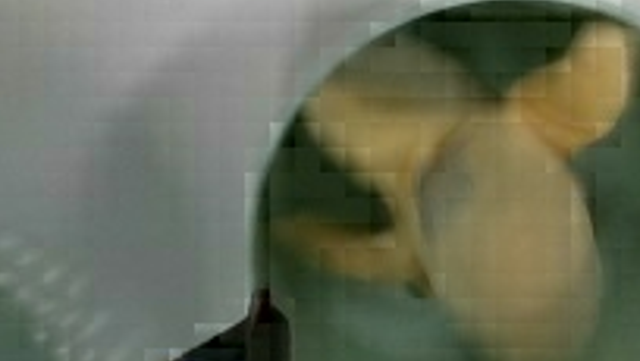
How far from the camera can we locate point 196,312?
0.904 ft

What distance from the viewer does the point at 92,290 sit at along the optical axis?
0.912ft

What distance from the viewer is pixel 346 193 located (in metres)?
0.26

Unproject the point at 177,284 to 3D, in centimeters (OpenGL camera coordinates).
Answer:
(-4.1, -2.9, -27.7)

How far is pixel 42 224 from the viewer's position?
0.922 feet

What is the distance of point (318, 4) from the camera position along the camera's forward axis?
0.28 meters

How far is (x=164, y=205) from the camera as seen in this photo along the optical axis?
279 millimetres

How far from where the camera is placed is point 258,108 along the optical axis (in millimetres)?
280

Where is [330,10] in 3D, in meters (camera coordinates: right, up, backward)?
(0.003, 0.049, -0.281)

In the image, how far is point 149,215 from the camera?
10.98 inches

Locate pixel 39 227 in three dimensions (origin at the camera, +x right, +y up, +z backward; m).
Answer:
(-0.081, -0.014, -0.281)

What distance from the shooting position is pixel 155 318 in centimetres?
27.6
